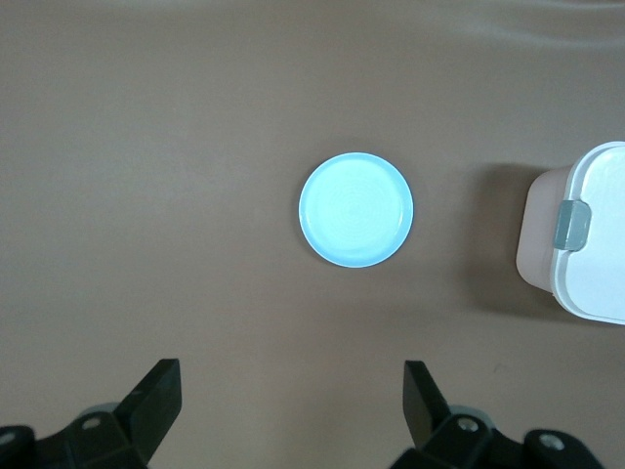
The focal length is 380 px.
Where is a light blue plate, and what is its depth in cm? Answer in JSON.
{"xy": [356, 199], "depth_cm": 62.7}
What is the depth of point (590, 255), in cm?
49.2
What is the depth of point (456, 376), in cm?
65.8
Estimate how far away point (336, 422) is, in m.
0.65
